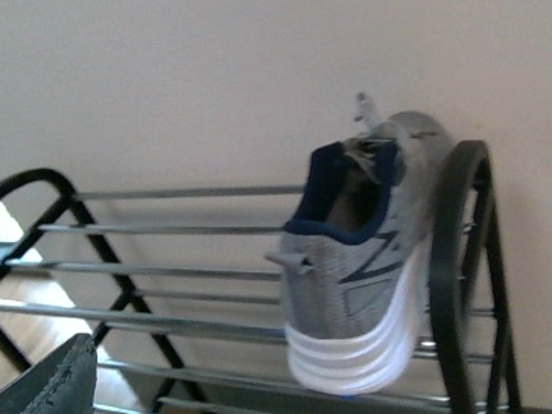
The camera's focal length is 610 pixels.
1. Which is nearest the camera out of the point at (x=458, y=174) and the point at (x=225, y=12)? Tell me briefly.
The point at (x=458, y=174) is closer.
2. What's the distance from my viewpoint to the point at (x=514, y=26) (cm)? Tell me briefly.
I'd say 44.4 cm.
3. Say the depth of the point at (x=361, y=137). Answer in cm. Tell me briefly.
40.7 cm, roughly.
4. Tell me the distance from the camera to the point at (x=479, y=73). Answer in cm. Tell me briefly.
The depth is 47.6 cm.
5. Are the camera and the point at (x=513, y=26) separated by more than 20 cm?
Yes.
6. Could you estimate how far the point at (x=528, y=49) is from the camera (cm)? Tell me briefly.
I'd estimate 45.2 cm.
